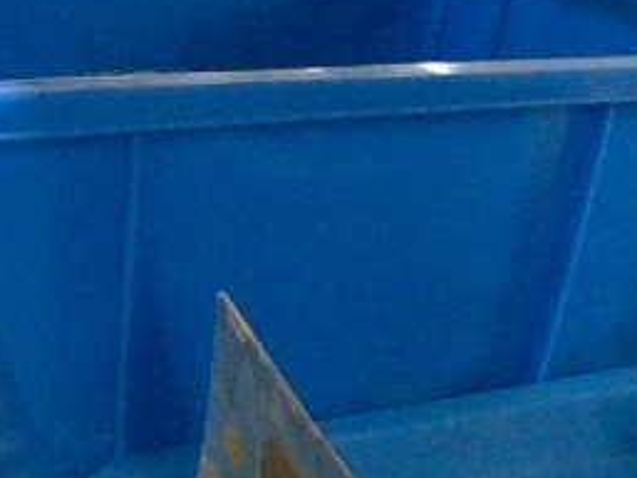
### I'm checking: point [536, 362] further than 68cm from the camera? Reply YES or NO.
NO

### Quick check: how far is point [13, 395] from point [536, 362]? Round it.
approximately 23cm

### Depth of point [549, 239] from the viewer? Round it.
approximately 43cm

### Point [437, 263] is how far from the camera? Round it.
approximately 41cm

